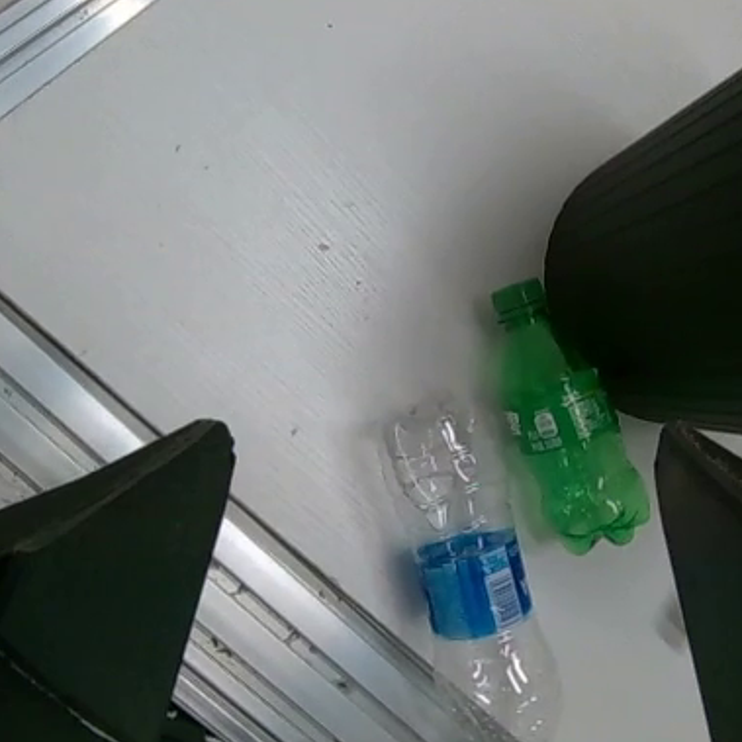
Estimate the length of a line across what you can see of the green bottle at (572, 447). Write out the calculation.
Real size ~ 15.9 cm
Endpoints: (507, 286), (611, 542)
Size in the image = sqrt((611 - 507)**2 + (542 - 286)**2) = 276 px
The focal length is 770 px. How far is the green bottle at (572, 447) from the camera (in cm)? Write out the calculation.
Distance = focal length * real size / size in the image = 770 * 15.9 / 276 = 44.4 cm
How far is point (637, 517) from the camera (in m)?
0.442
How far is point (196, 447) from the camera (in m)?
0.133
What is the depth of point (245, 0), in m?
0.425
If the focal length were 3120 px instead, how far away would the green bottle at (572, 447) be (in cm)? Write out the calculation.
Distance = focal length * real size / size in the image = 3120 * 15.9 / 276 = 179.7 cm
